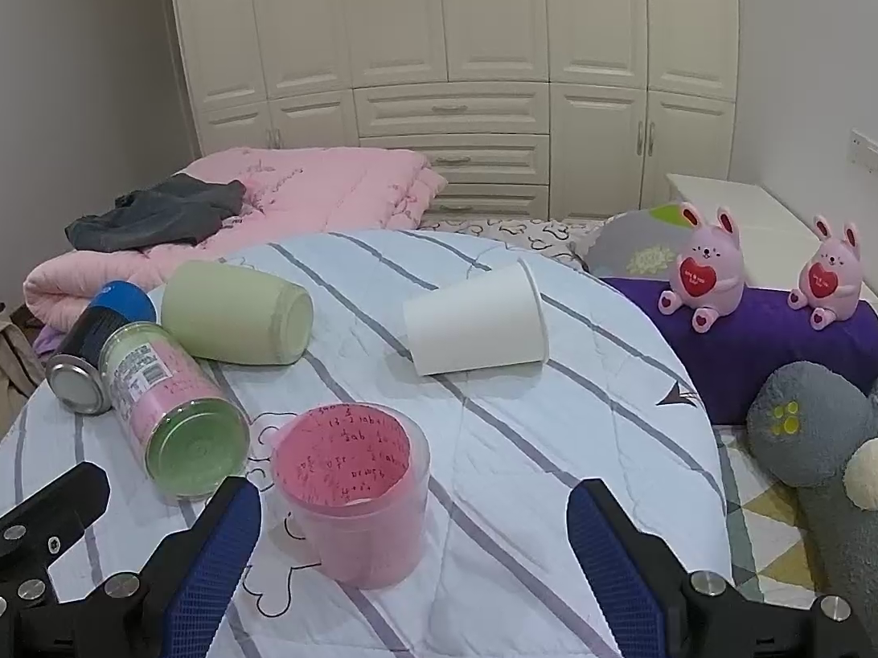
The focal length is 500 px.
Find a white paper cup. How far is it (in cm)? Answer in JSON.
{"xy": [475, 318], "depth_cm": 30.9}
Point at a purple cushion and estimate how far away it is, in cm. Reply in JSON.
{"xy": [743, 330], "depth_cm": 59.1}
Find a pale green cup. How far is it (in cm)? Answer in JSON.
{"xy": [236, 312], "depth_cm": 34.2}
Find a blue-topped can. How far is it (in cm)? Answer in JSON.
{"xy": [96, 338], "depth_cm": 33.4}
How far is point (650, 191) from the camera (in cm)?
183.7
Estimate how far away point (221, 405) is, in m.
0.260
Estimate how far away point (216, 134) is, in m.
2.061
